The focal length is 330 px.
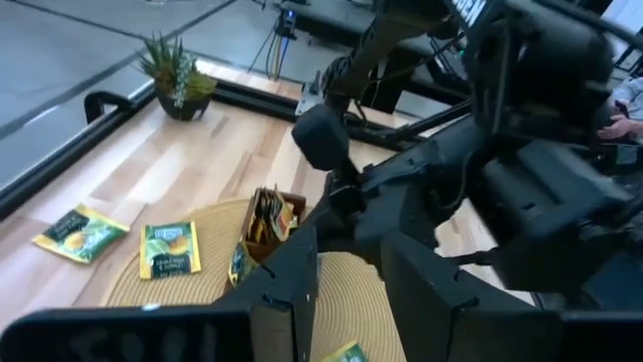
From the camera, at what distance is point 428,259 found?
0.080 meters

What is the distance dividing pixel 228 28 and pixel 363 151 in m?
3.373

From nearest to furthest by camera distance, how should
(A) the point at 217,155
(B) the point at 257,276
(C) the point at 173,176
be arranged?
1. (B) the point at 257,276
2. (C) the point at 173,176
3. (A) the point at 217,155

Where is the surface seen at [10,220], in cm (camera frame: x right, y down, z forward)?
(-37.3, 4.4, 38.3)

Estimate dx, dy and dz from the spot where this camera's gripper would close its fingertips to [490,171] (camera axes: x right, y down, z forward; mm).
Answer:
(94, -27, 94)

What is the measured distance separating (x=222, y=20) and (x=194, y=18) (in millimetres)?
303

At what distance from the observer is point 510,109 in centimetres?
19.2

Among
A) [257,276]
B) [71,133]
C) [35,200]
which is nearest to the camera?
[257,276]

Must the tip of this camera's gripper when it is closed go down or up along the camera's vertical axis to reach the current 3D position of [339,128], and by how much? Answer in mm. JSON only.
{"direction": "up", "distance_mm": 61}

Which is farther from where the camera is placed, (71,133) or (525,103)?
(71,133)

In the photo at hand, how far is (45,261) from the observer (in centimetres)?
35.7

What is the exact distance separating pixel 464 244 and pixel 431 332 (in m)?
0.540

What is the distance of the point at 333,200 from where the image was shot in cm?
25.1

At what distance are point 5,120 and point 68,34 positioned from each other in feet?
4.038

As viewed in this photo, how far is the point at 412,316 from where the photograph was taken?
80 mm

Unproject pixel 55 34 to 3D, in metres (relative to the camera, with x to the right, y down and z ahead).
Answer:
(-2.063, -1.146, 2.473)

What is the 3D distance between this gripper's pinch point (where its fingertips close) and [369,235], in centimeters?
10.8

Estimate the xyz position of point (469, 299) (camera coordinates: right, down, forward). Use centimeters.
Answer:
(2.8, 2.2, 6.2)

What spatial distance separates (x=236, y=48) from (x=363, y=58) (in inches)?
116.09

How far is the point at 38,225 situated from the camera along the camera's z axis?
15.21 inches

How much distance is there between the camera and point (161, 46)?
0.568 m

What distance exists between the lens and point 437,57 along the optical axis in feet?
3.456

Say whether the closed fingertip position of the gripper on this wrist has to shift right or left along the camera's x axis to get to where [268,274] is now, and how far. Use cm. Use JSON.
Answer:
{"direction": "left", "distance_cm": 2.2}

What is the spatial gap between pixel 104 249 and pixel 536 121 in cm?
45.0

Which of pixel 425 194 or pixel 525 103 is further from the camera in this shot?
pixel 425 194

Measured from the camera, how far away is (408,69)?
95.2 centimetres

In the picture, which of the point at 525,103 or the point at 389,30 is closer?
the point at 525,103
